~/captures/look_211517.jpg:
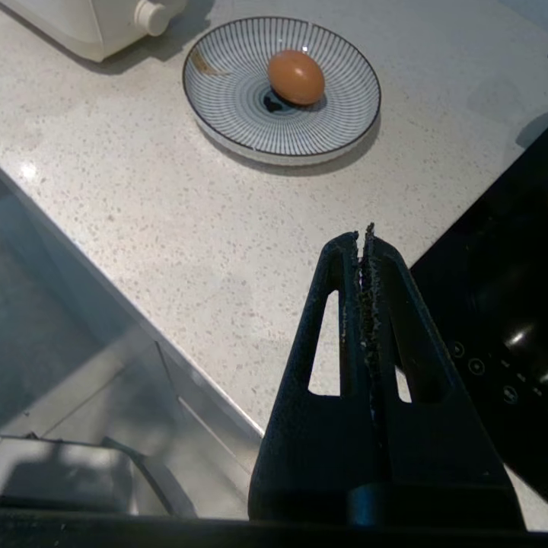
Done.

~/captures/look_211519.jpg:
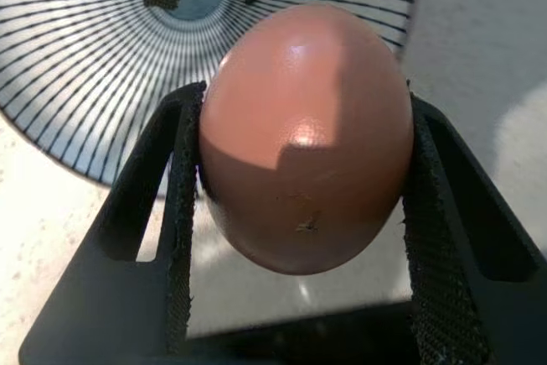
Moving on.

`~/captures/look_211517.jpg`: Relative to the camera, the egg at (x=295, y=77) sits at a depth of 0.44 m.
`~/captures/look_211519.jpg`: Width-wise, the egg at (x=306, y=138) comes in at 0.04 m.
